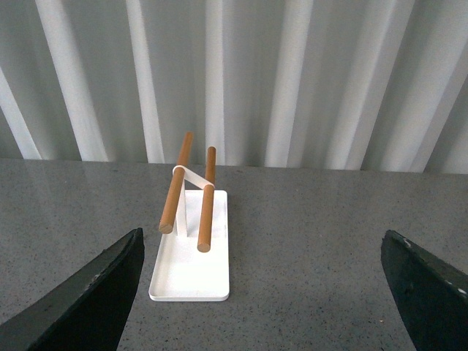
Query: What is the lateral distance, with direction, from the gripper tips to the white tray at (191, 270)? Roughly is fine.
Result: About 7 centimetres left, I think.
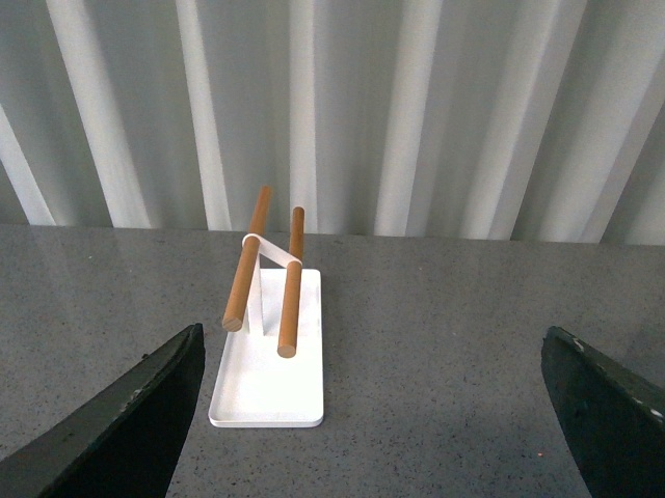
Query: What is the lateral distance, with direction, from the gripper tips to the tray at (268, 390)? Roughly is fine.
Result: About 7 centimetres left, I think.
